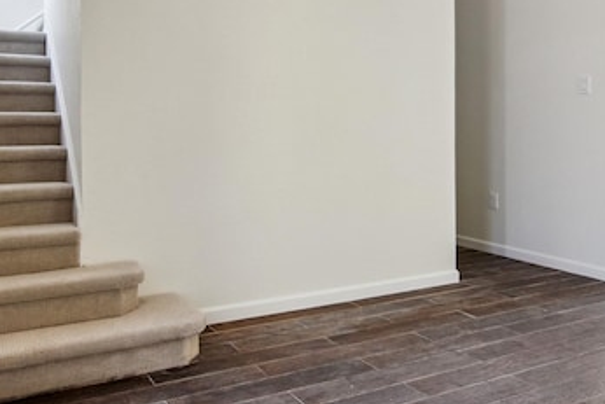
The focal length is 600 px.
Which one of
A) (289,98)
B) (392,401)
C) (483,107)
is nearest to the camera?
(392,401)

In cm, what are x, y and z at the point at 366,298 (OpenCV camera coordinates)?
(37, 55, 358)

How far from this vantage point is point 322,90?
3.35 m

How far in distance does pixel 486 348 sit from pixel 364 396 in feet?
2.53

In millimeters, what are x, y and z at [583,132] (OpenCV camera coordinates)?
(1844, -471, 3990)

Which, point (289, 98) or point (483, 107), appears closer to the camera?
point (289, 98)

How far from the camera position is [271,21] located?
10.3 ft

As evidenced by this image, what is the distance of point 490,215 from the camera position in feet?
15.5

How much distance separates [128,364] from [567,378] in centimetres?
176

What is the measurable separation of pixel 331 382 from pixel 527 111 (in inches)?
109

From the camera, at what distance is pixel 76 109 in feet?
9.44

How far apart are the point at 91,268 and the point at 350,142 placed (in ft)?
5.18

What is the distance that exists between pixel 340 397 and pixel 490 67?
10.4 ft

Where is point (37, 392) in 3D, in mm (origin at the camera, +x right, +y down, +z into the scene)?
(-1008, 716, 2321)

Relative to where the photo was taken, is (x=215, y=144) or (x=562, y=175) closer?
(x=215, y=144)

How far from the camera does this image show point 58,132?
341cm

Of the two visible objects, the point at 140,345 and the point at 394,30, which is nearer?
the point at 140,345

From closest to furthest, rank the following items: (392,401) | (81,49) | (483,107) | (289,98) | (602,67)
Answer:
1. (392,401)
2. (81,49)
3. (289,98)
4. (602,67)
5. (483,107)

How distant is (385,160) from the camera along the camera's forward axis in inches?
142

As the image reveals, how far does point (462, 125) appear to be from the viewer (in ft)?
16.0

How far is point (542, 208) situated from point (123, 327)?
306 centimetres

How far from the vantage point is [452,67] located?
3.82m

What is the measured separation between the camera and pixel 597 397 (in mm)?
2353
